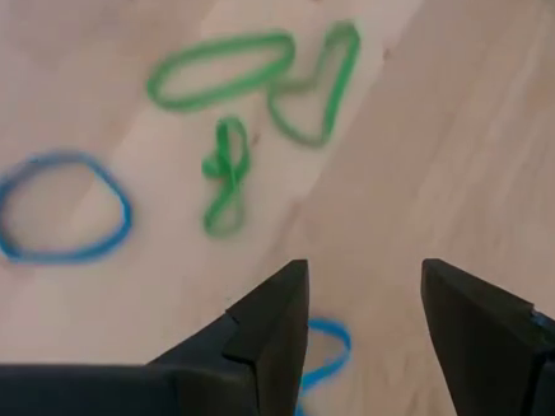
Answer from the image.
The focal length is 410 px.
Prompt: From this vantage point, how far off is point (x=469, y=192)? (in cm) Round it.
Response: approx. 21 centimeters

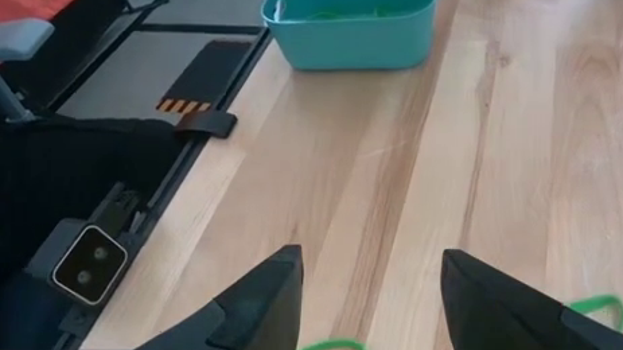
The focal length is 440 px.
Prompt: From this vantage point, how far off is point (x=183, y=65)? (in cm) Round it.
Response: approx. 196 centimeters

